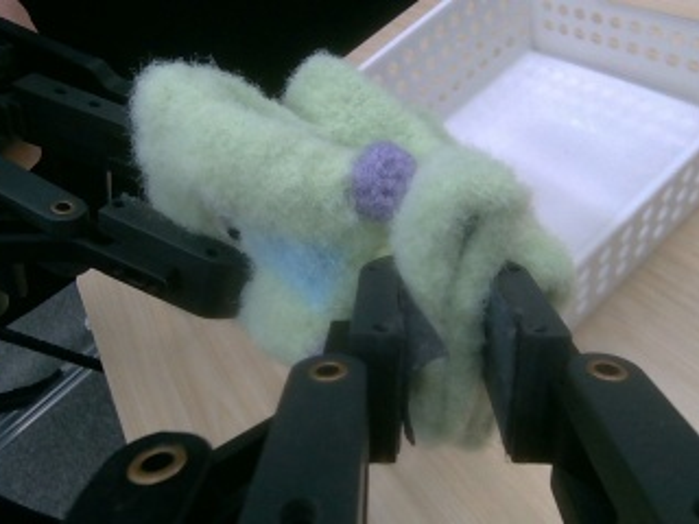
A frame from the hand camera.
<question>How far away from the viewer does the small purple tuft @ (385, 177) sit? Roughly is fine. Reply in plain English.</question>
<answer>In camera coordinates, the small purple tuft @ (385, 177) has a depth of 3 inches.</answer>
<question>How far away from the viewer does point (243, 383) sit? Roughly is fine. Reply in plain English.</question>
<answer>From where the picture was taken, point (243, 383) is about 13 inches away.</answer>
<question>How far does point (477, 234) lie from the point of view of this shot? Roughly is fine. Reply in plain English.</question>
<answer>Along the camera's viewing axis, point (477, 234) is 3 inches out.</answer>
